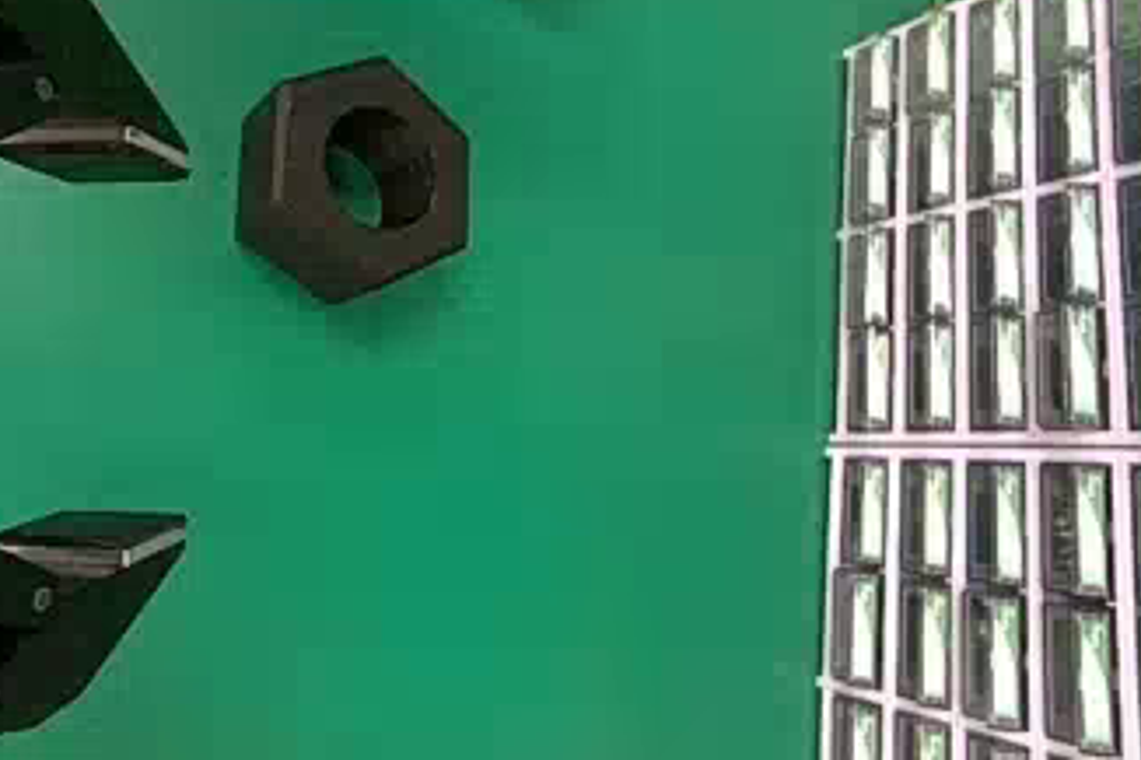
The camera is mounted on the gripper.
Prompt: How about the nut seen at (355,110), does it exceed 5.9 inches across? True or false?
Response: False.

